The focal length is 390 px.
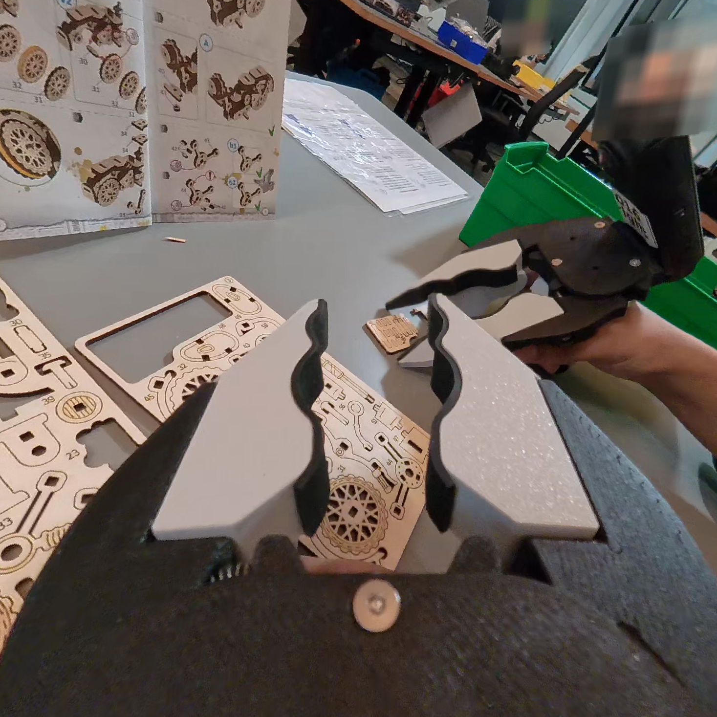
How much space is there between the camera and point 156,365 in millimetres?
187

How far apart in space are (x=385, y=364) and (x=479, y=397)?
0.534ft

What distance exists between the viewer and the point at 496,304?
1.148 ft

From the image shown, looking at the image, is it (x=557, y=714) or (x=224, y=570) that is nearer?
(x=557, y=714)

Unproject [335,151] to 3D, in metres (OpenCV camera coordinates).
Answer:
(-0.024, -0.236, 0.435)

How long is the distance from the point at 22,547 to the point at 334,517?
10.3 cm

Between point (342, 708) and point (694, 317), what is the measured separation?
1.383 feet

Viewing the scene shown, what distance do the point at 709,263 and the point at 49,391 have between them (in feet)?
2.105

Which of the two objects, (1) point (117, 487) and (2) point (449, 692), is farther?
(1) point (117, 487)

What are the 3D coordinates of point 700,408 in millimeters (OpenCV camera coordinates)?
(243, 35, 265)

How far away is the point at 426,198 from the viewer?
46.3cm

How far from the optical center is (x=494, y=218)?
0.392m

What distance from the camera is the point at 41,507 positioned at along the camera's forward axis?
13.8 centimetres

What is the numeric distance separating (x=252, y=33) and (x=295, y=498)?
0.272 metres

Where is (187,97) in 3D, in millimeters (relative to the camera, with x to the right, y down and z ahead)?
(-96, -149, 222)

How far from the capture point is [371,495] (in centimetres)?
18.8

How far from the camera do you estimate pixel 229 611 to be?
5.2 centimetres

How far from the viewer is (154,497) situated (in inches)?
2.80

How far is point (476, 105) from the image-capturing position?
2701mm

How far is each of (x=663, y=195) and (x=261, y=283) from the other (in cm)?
22.5
